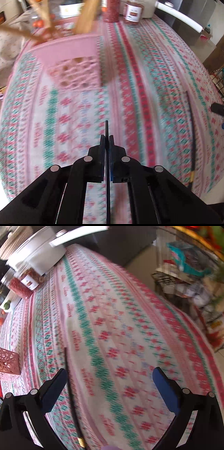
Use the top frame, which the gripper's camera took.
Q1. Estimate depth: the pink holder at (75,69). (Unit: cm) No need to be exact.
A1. 12 cm

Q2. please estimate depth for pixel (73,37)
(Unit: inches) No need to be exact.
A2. 3 in

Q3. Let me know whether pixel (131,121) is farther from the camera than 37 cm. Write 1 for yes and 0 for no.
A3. 0

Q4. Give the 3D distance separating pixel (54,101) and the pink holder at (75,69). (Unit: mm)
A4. 74 mm

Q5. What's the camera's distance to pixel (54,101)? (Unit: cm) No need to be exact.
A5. 16 cm

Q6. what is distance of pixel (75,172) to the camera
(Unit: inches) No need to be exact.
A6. 2 in

